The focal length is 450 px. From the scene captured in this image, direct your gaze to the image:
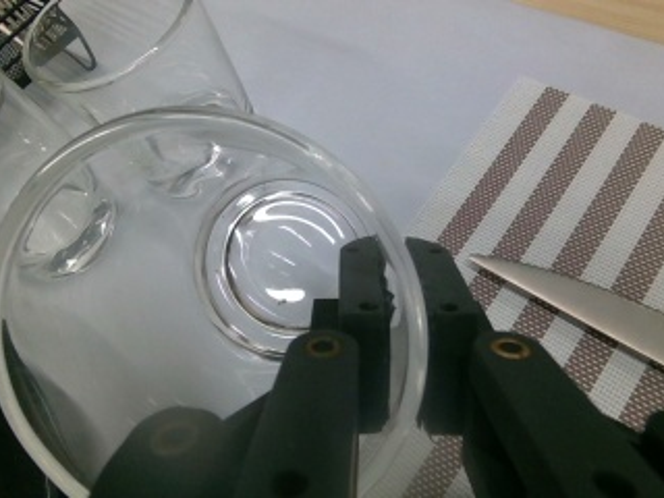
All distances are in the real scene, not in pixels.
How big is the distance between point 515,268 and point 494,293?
0.52 inches

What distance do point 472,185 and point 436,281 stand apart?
12.7cm

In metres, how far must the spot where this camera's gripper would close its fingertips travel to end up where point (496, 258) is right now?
0.089

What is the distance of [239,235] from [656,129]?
7.31 inches

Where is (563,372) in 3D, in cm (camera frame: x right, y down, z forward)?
(3.4, 1.8, 6.4)

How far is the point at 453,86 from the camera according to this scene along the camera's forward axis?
230mm

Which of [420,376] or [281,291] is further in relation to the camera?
[281,291]

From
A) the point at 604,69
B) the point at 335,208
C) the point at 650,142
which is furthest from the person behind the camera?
the point at 604,69

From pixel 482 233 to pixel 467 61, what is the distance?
102 millimetres

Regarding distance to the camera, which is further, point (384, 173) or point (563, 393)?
point (384, 173)

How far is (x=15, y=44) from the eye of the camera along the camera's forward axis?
0.929 feet

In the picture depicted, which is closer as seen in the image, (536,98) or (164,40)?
(164,40)

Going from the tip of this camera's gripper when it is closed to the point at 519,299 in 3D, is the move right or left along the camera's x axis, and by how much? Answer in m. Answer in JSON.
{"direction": "right", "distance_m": 0.061}

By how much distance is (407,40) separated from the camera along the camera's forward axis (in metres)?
0.251

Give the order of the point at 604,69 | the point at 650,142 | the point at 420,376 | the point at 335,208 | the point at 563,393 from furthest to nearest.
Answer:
the point at 604,69 > the point at 650,142 > the point at 335,208 > the point at 420,376 > the point at 563,393

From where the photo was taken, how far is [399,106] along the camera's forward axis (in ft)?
0.762

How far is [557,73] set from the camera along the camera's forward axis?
217mm

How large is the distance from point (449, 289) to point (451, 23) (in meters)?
0.215

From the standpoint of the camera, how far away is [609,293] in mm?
166

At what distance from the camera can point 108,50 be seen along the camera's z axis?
0.211 meters

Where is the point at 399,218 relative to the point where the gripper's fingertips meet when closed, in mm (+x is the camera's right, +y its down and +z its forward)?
(17, -20, 93)

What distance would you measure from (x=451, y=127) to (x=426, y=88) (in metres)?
0.030

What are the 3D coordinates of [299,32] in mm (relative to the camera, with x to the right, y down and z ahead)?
(-19, -133, 276)

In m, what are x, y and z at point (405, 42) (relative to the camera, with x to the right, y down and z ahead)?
(0.042, -0.116, 0.251)

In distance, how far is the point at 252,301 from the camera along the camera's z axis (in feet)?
0.536

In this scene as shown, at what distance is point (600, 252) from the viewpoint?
17.6 cm

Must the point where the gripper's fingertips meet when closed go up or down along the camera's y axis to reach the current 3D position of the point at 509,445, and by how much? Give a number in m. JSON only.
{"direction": "down", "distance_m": 0.019}
